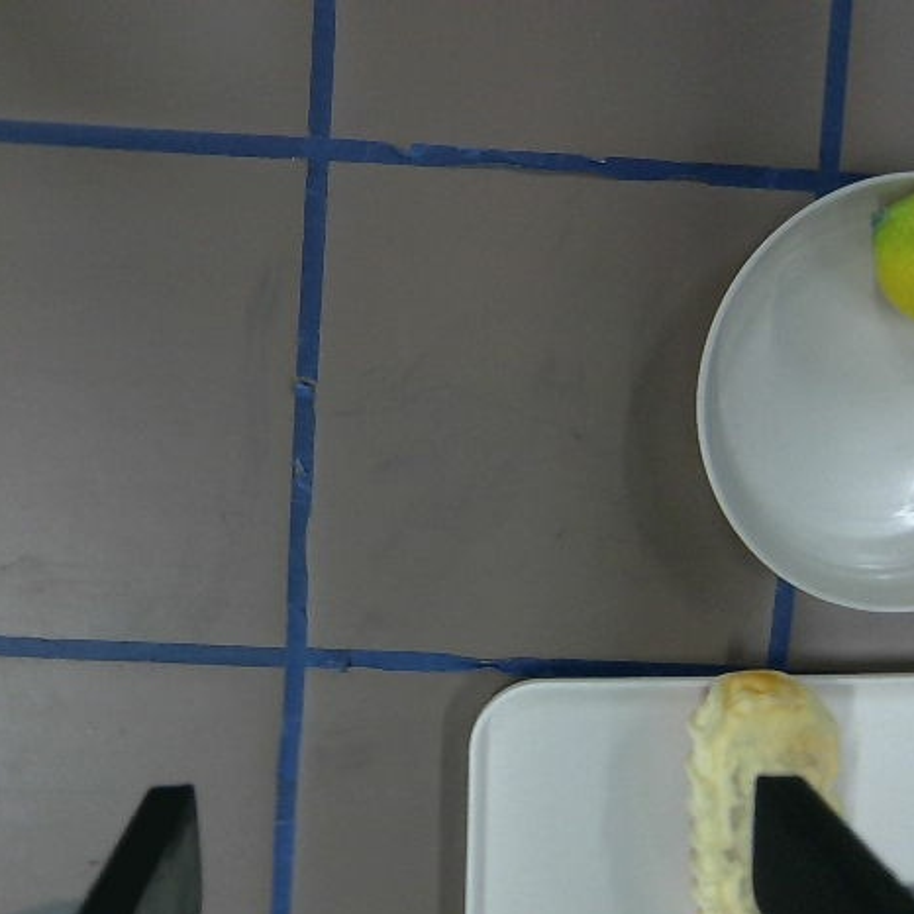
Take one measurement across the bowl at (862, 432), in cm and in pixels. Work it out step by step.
Actual size ≈ 19.4 cm
Edges: (861, 181), (861, 609)
Size in pixels = 609 − 181 = 428 px
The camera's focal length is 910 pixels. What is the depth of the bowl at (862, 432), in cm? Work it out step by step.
Depth = focal length × actual size / size in pixels = 910 × 19.4 / 428 = 41.2 cm
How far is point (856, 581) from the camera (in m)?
0.438
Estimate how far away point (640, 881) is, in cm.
46.3
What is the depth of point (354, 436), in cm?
43.1
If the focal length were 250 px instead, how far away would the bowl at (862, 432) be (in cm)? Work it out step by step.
Depth = focal length × actual size / size in pixels = 250 × 19.4 / 428 = 11.3 cm
